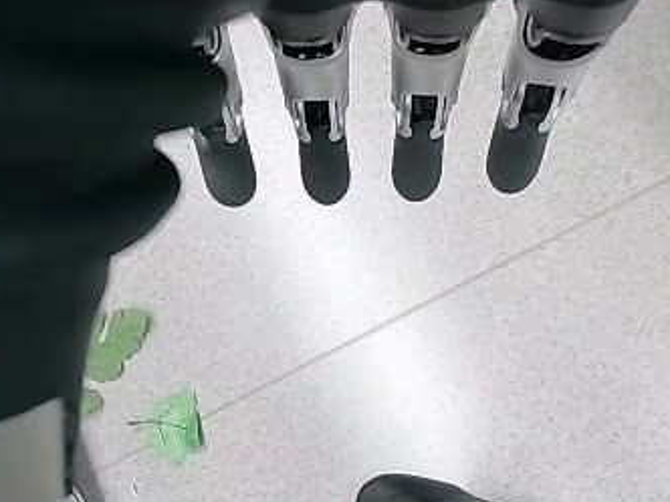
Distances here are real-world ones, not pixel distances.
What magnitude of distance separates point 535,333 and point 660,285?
0.116 m

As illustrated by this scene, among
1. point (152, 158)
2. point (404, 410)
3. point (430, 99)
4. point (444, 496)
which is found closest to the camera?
point (152, 158)

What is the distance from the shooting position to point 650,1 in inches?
26.33

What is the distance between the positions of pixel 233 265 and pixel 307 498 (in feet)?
0.849

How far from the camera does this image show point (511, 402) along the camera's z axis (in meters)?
0.578

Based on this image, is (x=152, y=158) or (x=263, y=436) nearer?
(x=152, y=158)

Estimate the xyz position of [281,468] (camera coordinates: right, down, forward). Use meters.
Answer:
(-0.054, 0.217, 0.609)

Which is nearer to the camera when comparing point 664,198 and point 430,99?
point 430,99

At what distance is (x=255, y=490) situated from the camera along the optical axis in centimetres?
60.8

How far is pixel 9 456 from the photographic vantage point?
6.4 cm

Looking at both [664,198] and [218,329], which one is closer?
[664,198]

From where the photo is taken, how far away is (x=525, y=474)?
555 millimetres

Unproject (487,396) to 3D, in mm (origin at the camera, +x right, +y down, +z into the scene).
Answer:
(143, 136, 585)

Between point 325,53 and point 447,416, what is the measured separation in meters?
0.493

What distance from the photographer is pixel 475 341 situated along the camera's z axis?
60.3 cm

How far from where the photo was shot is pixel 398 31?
14.7 cm

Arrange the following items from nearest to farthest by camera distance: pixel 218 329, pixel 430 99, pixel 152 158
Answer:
1. pixel 152 158
2. pixel 430 99
3. pixel 218 329

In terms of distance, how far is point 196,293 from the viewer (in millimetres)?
690

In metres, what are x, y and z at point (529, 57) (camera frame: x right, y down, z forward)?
(0.039, -0.038, 0.136)

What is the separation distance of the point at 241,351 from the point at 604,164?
0.401m

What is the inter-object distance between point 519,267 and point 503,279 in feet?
0.062

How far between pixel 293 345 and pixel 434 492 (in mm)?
205

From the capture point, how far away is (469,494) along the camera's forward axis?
544 millimetres
